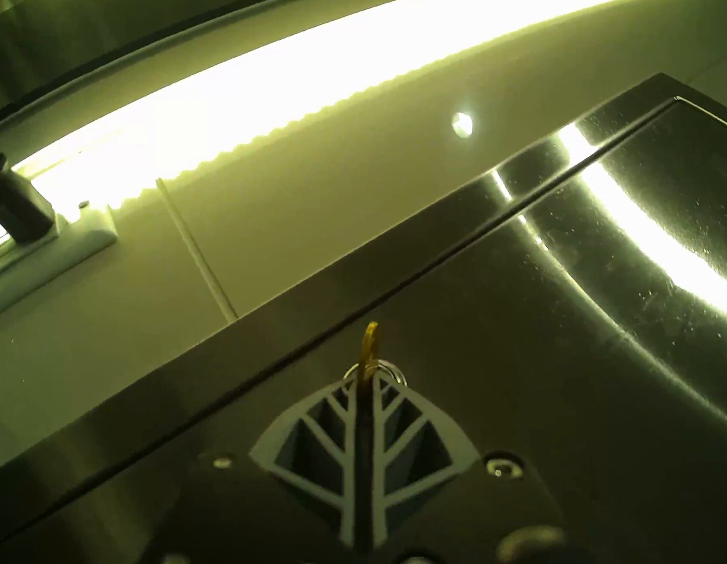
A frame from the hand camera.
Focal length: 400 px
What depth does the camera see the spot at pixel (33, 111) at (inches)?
~7.2 in

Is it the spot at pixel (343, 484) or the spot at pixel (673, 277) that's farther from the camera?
the spot at pixel (673, 277)

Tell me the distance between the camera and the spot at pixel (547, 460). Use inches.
~4.2 in

